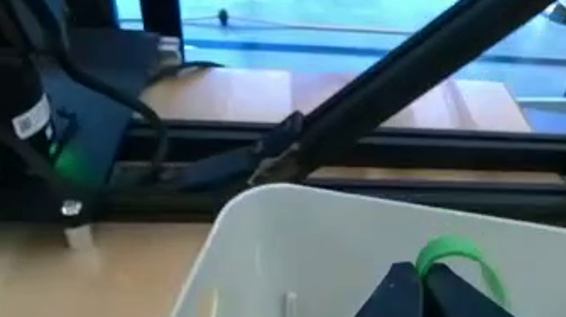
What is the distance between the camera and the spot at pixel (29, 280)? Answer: 28.0 cm
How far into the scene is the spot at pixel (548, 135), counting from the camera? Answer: 35.5 cm
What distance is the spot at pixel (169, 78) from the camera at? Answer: 43.8 cm
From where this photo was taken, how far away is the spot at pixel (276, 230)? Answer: 22.3 cm
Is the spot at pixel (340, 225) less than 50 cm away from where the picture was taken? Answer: Yes
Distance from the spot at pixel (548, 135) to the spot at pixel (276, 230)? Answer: 23.0 cm
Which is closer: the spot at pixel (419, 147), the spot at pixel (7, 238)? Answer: The spot at pixel (7, 238)
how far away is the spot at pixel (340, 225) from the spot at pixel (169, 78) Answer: 25.8 cm
